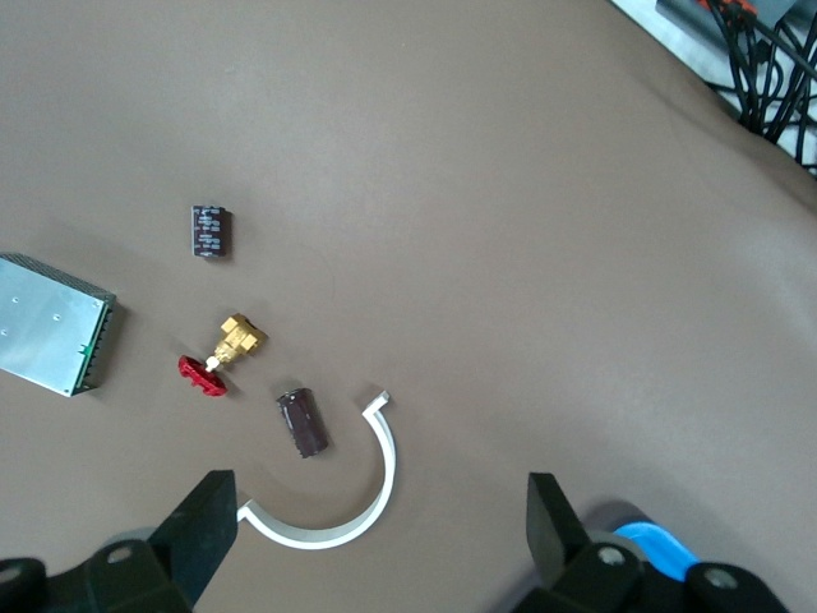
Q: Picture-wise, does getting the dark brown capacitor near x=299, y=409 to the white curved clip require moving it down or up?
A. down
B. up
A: A.
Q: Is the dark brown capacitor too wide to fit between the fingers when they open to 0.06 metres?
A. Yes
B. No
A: B.
